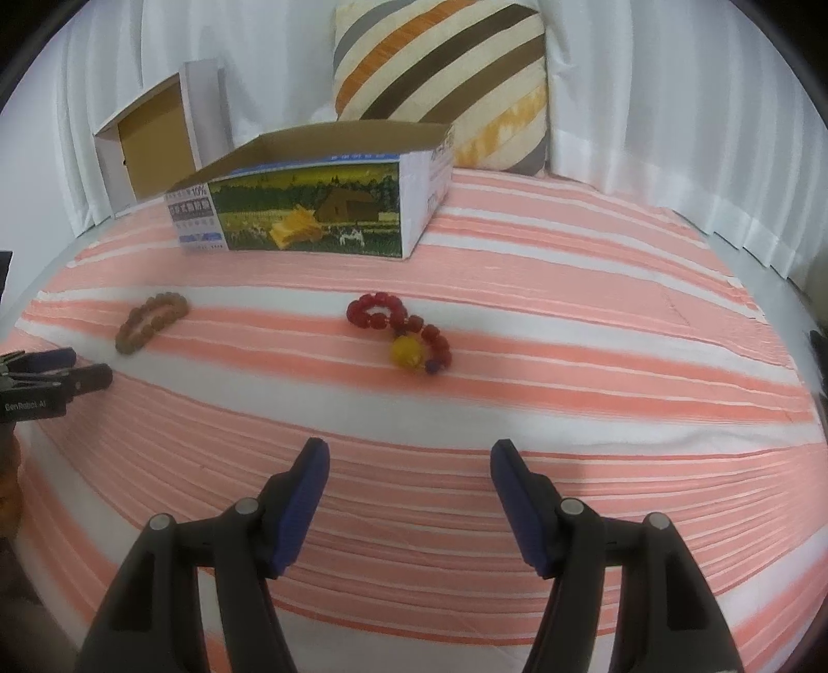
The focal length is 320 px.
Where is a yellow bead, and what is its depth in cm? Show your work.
Location: (407, 351)
Opposite edges: (406, 335), (406, 368)
Size in the image = 368 - 335 = 33 px
True size ≈ 1.7 cm
Depth = focal length · true size / size in the image = 320 · 1.7 / 33 = 16.5 cm
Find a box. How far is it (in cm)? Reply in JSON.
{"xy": [357, 188], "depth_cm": 20.2}
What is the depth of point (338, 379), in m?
0.162
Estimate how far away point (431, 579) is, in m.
0.095
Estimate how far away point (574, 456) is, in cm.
12.7
